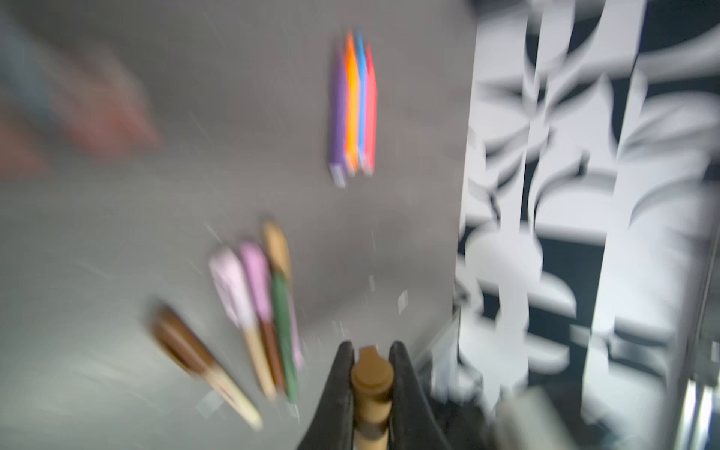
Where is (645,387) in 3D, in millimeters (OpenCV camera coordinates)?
(571, 338, 520)

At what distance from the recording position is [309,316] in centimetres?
27.5

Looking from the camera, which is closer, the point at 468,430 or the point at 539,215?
the point at 468,430

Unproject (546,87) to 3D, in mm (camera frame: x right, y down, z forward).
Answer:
(411, -276, 586)

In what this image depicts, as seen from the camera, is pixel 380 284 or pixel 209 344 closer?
pixel 209 344

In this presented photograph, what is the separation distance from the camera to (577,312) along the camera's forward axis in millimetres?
577

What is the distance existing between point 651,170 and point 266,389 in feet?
2.420

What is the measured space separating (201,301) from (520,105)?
72.6 cm

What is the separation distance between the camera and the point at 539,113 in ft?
1.961

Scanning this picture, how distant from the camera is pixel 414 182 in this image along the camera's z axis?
0.440 metres

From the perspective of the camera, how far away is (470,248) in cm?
71.4

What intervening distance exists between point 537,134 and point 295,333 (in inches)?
25.90

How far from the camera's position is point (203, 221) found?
183 millimetres

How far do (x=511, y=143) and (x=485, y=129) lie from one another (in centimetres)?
7.6

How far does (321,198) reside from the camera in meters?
0.273

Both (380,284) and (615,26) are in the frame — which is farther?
(615,26)

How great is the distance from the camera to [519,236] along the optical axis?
0.638 m
